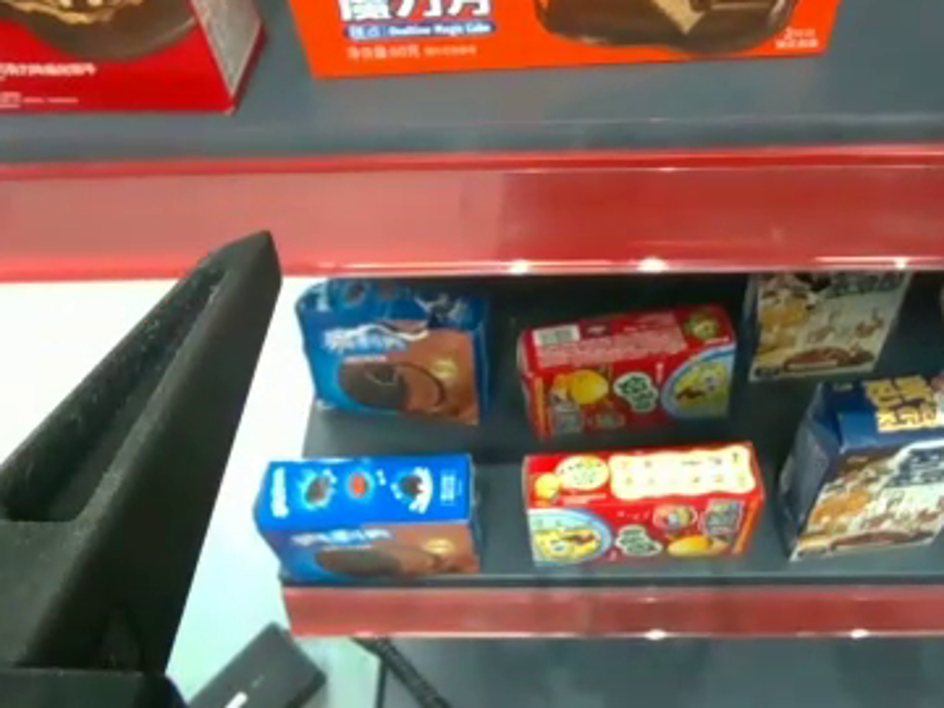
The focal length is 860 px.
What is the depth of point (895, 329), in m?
0.68
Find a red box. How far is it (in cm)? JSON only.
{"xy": [622, 504], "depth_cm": 53.3}
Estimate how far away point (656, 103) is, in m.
0.27
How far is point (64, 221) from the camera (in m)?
0.28
